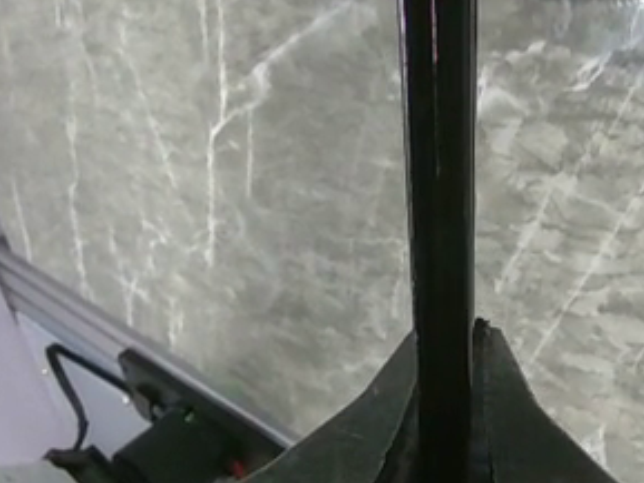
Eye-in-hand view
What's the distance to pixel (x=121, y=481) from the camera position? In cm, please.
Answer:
61.5 centimeters.
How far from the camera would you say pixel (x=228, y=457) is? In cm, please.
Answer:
66.1 centimeters.
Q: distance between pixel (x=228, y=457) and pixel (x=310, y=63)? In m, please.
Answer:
0.366 meters.
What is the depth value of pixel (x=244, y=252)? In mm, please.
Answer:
516 millimeters.
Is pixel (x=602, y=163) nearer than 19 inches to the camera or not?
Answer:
Yes.
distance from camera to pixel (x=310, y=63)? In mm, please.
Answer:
387 millimeters.
